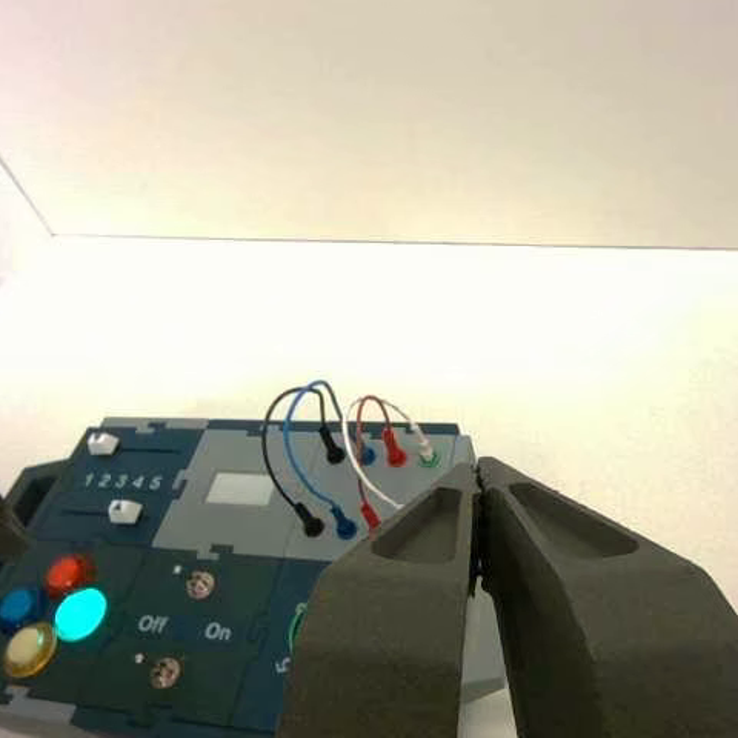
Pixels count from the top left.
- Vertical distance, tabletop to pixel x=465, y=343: 0 mm
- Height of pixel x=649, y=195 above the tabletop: 59 mm
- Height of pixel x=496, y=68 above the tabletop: 189 mm
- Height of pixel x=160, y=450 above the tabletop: 73 mm
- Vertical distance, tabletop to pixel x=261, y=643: 75 mm
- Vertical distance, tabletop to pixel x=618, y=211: 42 mm
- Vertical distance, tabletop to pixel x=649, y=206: 48 mm
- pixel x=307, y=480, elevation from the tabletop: 73 mm
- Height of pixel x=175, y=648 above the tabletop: 74 mm
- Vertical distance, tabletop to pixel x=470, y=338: 0 mm
